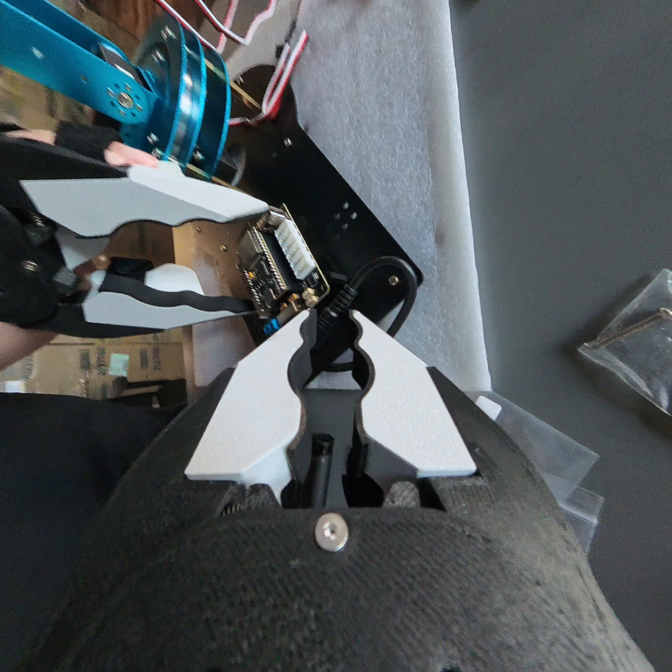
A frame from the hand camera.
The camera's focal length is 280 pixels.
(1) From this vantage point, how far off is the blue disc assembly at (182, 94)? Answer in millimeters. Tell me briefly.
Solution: I'd say 160 mm.
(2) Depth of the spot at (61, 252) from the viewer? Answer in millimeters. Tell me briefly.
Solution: 152 mm.
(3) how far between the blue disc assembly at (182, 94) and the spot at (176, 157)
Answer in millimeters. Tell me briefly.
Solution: My estimate is 35 mm.
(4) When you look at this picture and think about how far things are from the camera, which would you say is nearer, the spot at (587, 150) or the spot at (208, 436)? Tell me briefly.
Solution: The spot at (208, 436) is nearer.
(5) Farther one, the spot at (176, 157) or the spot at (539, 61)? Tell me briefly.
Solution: The spot at (176, 157) is more distant.
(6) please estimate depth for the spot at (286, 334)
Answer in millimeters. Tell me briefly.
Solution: It's 112 mm away.
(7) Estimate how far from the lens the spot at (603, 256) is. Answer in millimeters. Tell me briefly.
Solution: About 111 mm.
